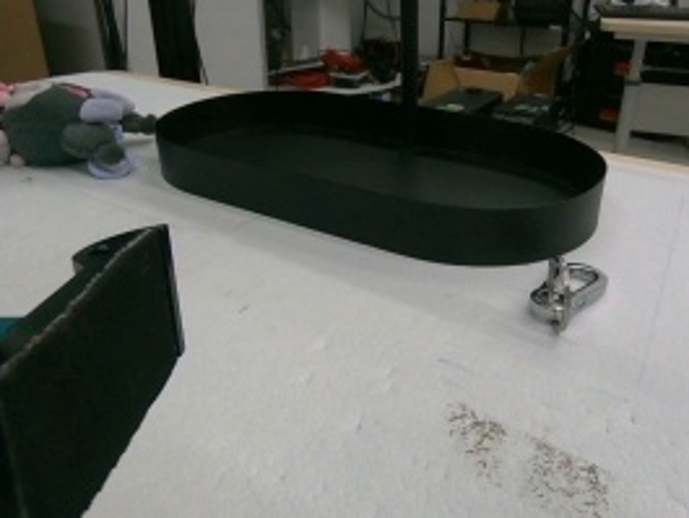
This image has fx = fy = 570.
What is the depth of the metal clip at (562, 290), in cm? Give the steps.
Real size ≈ 2.0 cm
Edges: (547, 282), (589, 306)
Size in the image = √((589 - 547)² + (306 - 282)²) = 48 px
Distance = focal length · real size / size in the image = 570 · 2.0 / 48 = 23.8 cm
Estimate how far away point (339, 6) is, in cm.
310.5
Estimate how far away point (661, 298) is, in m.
0.24
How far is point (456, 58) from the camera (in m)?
2.72
